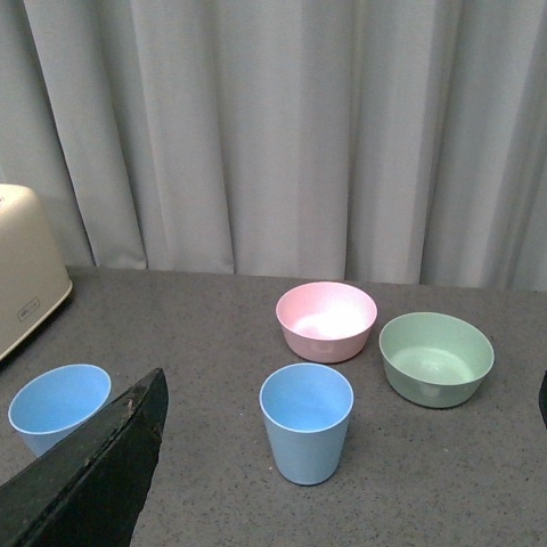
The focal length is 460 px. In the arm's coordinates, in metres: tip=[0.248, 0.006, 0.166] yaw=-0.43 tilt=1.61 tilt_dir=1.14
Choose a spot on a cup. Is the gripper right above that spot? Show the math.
Cup: pixel (304, 399)
Spot straight below the gripper: below the image
Error right in the image ≈ -0.016 m
Error up in the image ≈ 0.237 m
Image right, in the arm's axes = (cos(yaw), sin(yaw)) = (cos(-0.43), sin(-0.43)) = (0.909, -0.417)
Image up, in the arm's axes = (-sin(yaw), cos(yaw)) = (0.417, 0.909)
Move = error right × image right + error up × image up = -0.016 × (0.909, -0.417) + 0.237 × (0.417, 0.909) = (0.084, 0.222) m
Target = tip + move = (0.248, 0.006) + (0.084, 0.222) = (0.332, 0.228) m
Distance to move = √(0.084² + 0.222²) = 0.237 m
Lined up (within 0.02 m)? 0.237 ≥ 0.02, so no
